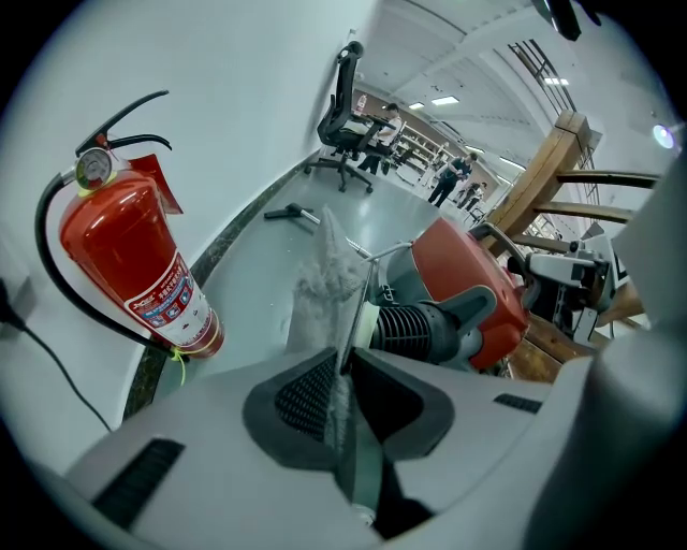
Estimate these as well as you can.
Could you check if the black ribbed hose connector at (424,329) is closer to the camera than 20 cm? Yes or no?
yes

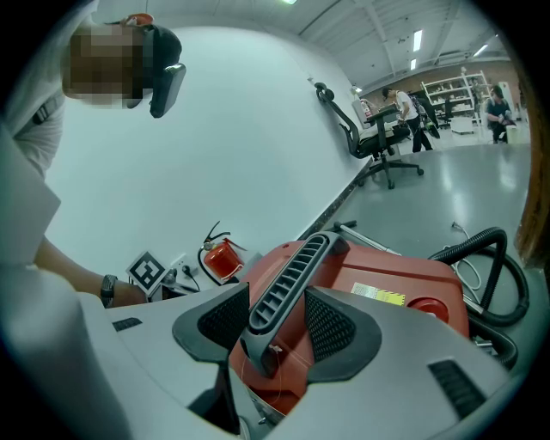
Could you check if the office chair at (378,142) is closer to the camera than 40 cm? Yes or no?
no

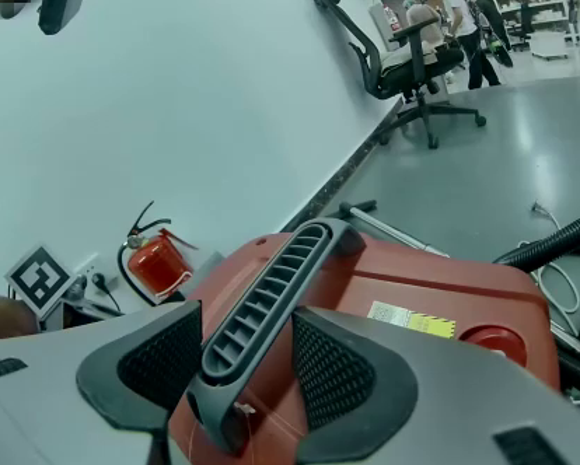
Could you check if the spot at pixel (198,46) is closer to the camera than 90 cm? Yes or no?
yes

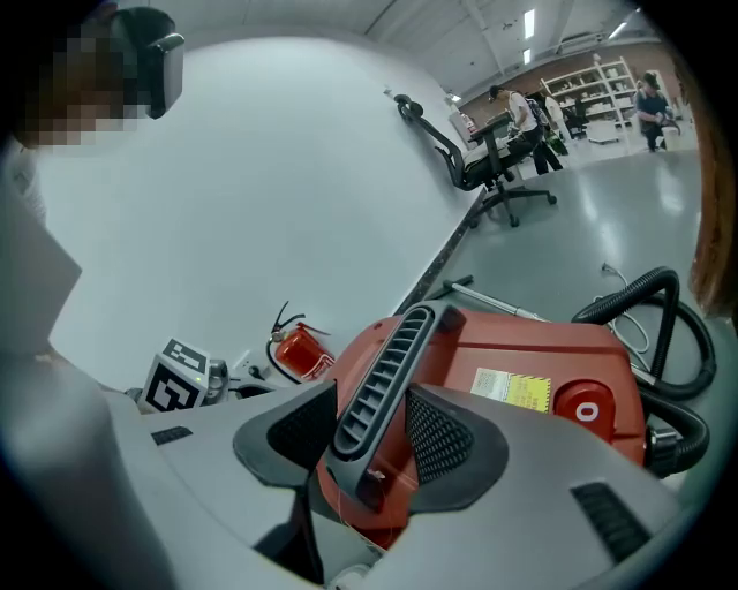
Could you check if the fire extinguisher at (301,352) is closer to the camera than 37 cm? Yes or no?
no

